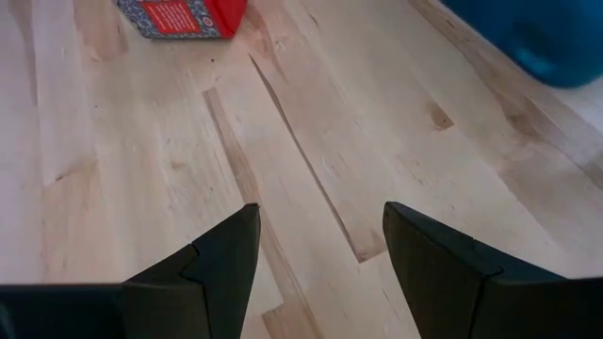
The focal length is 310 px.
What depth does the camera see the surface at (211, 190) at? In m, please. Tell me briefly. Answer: In this image, the depth of the surface at (211, 190) is roughly 0.192 meters.
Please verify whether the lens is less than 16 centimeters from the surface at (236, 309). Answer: yes
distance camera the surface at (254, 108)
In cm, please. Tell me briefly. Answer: From the viewpoint of this photo, the surface at (254, 108) is 21.0 centimeters away.
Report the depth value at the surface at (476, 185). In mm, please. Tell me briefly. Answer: The range from the camera to the surface at (476, 185) is 163 millimeters.
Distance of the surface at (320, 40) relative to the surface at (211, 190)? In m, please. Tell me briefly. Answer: The Euclidean distance from the surface at (211, 190) to the surface at (320, 40) measures 0.133 meters.
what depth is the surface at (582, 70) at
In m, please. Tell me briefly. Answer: The surface at (582, 70) has a depth from the camera of 0.158 meters.
